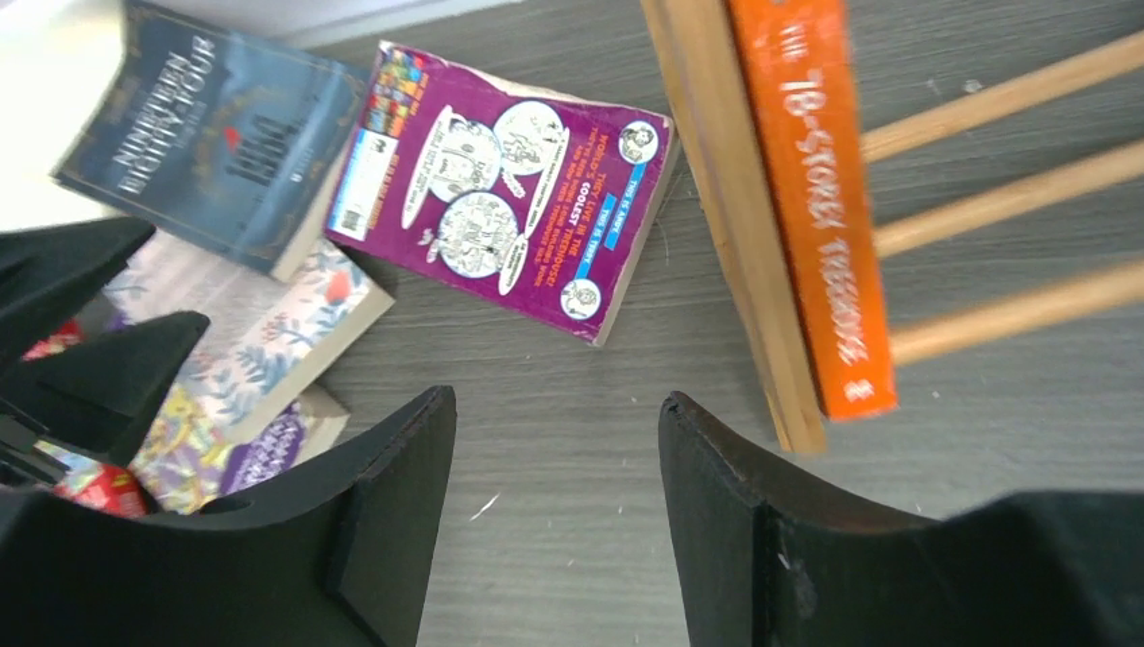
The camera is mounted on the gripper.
Distance of the dark blue paperback from the lens? [cm] Just the number.
39.0

Which of the orange book @ (788, 33) and the purple book @ (506, 178) is the camera farther from?
purple book

Estimate the purple book @ (506, 178)'s real width, not how big it looks in the image. [cm] Just the number.
12.3

